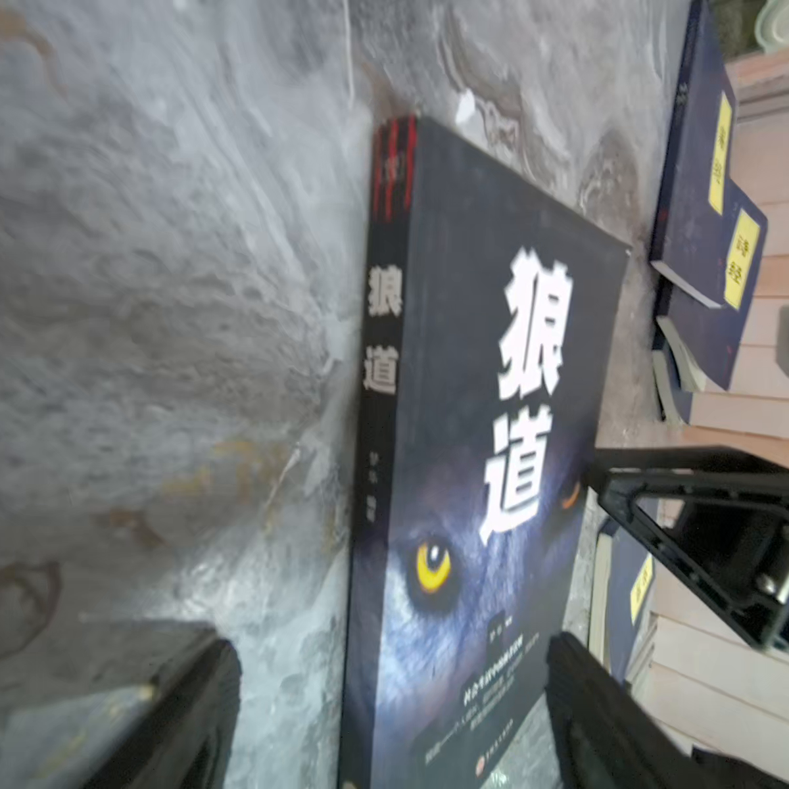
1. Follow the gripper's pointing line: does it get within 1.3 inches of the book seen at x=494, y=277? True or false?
False.
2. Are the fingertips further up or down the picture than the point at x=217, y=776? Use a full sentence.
The fingertips are further up in the picture.
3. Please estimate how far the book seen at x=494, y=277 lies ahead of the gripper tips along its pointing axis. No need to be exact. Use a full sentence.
The axial distance from the jaws to the book seen at x=494, y=277 is 7 centimetres.
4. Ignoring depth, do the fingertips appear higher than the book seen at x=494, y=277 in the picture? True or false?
False.
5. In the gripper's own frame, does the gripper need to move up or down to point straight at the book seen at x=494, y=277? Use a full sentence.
To aim directly at the book seen at x=494, y=277, the end effector must shift, in its own frame, up.
